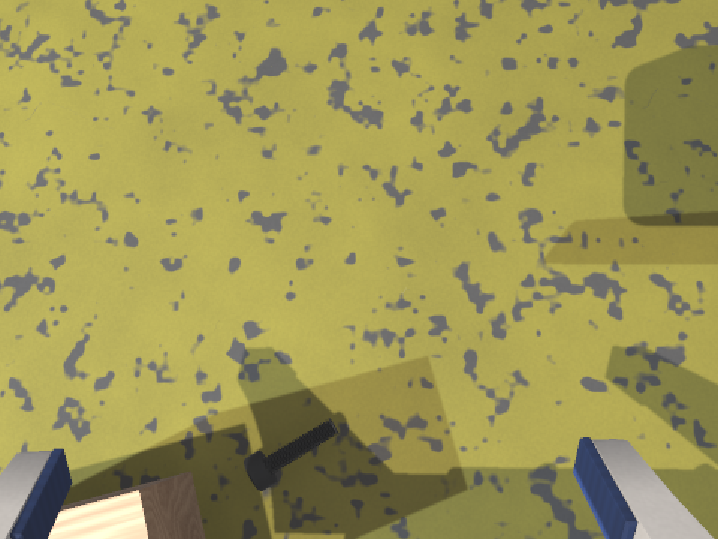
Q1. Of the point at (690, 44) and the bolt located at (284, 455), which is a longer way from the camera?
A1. point at (690, 44)

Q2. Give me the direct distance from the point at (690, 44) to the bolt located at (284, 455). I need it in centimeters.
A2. 16.5

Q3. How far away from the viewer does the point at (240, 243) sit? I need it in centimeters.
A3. 18.8

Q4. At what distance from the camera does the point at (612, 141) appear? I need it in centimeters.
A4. 19.2

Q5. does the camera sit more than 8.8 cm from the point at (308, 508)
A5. yes

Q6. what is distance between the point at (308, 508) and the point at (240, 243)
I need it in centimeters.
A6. 7.5

